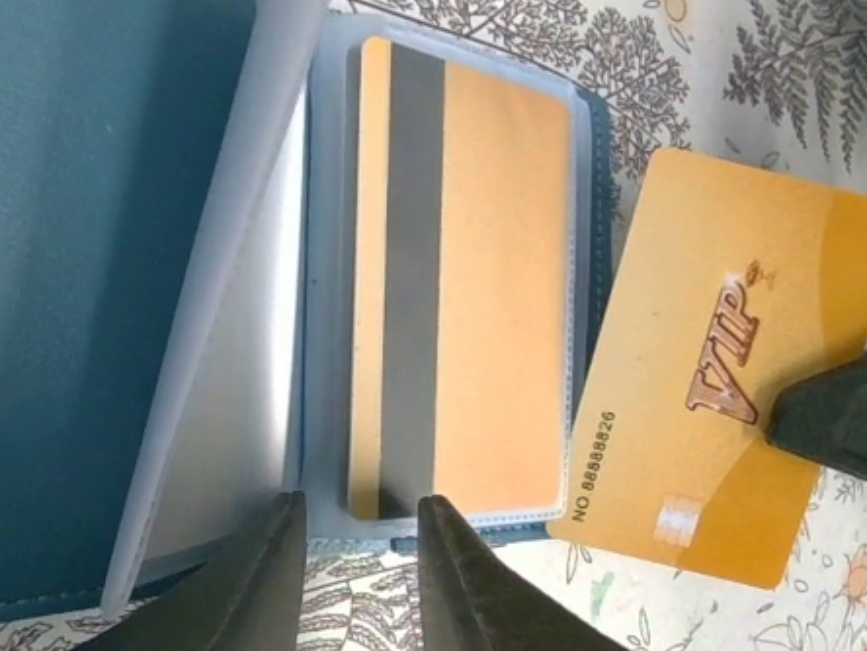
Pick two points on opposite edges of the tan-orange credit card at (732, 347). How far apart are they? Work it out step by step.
Physical size ≈ 8.4 cm
Endpoints: (670, 564), (783, 176)
Size in pixels = √((783 − 670)² + (564 − 176)²) = 404 px
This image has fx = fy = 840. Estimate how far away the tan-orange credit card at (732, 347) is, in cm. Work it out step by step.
Depth = focal length × physical size ÷ size in pixels = 840 × 8.4 ÷ 404 = 17.5 cm
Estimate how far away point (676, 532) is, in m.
0.181
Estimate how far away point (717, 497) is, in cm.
17.9
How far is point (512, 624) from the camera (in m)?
0.087
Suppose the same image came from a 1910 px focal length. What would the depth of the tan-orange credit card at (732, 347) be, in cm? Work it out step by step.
Depth = focal length × physical size ÷ size in pixels = 1910 × 8.4 ÷ 404 = 39.7 cm
